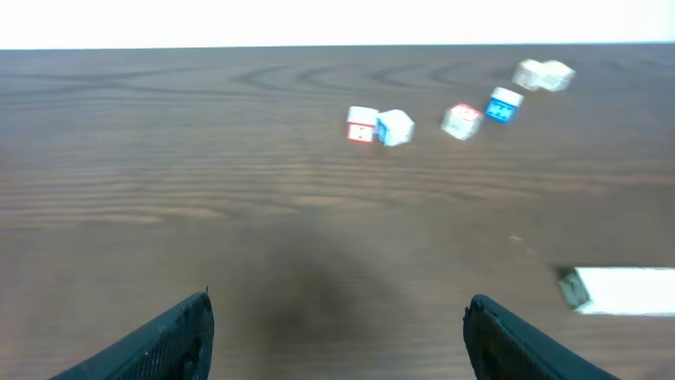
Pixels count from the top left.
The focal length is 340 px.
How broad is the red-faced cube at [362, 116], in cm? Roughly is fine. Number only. 3
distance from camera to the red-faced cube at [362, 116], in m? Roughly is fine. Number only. 0.41
